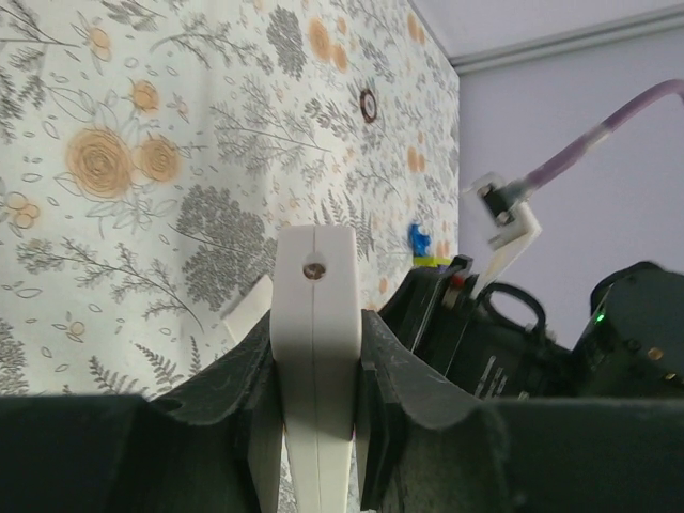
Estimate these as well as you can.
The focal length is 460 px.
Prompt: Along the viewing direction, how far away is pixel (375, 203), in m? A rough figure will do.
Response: Approx. 0.57 metres.

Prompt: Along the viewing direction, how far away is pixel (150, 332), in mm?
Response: Approx. 283 millimetres.

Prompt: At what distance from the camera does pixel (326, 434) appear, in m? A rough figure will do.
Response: Approx. 0.12 metres.

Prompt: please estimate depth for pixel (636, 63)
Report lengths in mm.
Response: Approx. 785 millimetres.

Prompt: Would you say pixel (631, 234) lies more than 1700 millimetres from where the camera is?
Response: No.

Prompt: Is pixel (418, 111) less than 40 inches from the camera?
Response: Yes.

